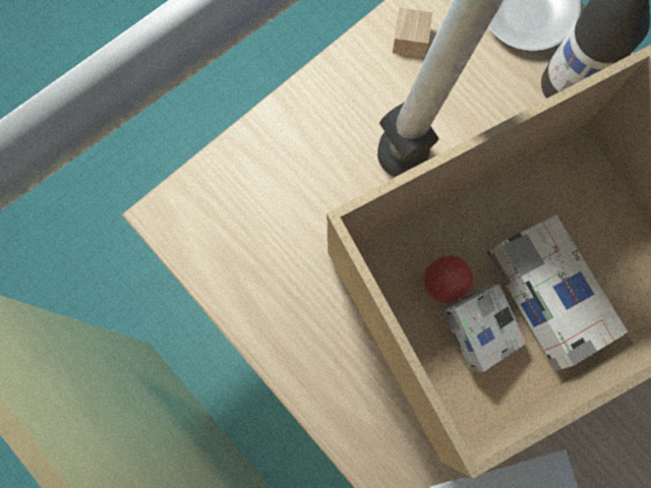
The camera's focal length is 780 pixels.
> Estimate the camera's range to the block at (412,33).
(A) 300 cm (B) 103 cm (C) 176 cm
B
> What is the depth value of the box at (484,327)?
(A) 94 cm (B) 201 cm
A
> I'm wondering how far the spot at (538,197) is from the block at (412,33).
(A) 28 cm (B) 16 cm
A
> How far does the camera sit from the spot at (538,197)?
(A) 51 cm (B) 103 cm
B
